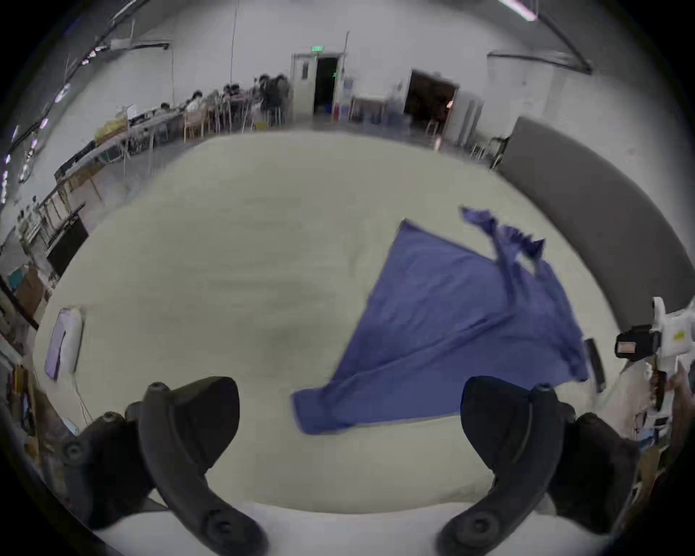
[request] So how far away from us is point [446, 302] in this picture (metres)? Round it. Tell me briefly.
[reply] Roughly 0.33 m.
[request] Judge whether point [260, 403] lies more than 0.098 m away from the camera. (Y/N)
[reply] Y
[request] Depth of point [507, 276] from the viewer (metres)? Round it. Tell me briefly.
[reply] It's about 0.41 m away.
[request] Which would the camera see as farther away: point [467, 296] or point [365, 399]? Tell me briefly.
[reply] The farther one is point [467, 296].
